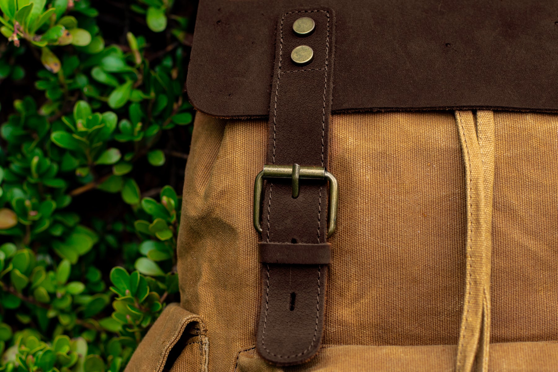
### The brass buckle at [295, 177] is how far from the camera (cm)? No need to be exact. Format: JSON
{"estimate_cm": 38}

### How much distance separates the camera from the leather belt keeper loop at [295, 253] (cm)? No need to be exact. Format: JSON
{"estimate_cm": 38}

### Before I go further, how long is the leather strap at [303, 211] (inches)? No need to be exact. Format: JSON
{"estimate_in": 9}

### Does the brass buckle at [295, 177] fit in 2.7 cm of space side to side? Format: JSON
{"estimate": false}

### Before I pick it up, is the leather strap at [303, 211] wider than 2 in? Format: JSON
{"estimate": false}

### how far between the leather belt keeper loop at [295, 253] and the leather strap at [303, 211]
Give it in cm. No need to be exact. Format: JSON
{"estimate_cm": 3}

